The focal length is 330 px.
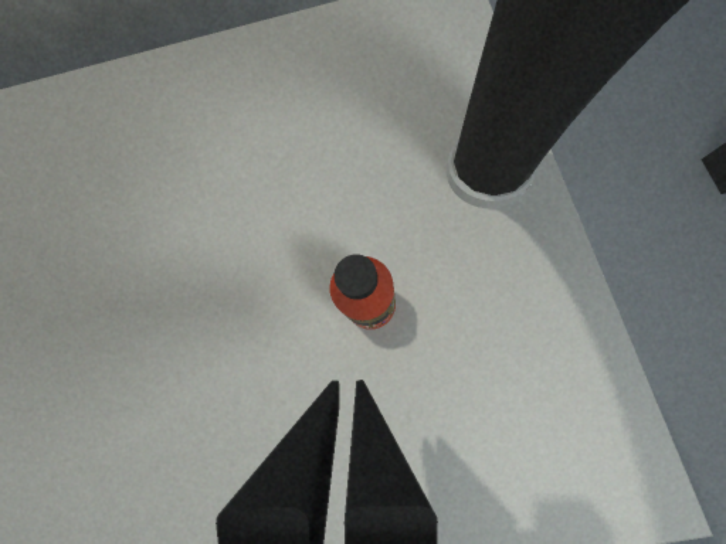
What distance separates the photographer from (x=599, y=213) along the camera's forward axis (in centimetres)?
95.4

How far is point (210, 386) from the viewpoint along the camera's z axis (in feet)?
1.098

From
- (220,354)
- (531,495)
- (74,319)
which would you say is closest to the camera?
(531,495)

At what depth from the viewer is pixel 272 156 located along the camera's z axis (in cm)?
40.2

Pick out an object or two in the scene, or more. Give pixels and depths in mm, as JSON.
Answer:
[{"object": "bottle", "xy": [359, 285], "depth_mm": 227}]

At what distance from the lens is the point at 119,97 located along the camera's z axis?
0.458 meters

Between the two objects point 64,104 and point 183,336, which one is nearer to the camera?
point 183,336

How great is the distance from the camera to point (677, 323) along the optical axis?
2.797ft

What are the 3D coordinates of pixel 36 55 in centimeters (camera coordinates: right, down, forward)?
(-52.4, -34.6, 53.1)

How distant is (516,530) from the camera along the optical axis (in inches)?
10.76

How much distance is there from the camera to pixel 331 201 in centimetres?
37.6

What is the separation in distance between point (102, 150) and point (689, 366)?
127.8 cm

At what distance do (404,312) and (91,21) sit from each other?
0.639 meters

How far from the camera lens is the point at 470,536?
0.276m

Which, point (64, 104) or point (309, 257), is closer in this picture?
point (309, 257)

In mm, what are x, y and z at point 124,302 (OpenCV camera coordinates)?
(-268, 34, 372)

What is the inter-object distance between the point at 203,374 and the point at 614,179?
1.169 m

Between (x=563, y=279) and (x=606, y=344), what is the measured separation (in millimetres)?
68
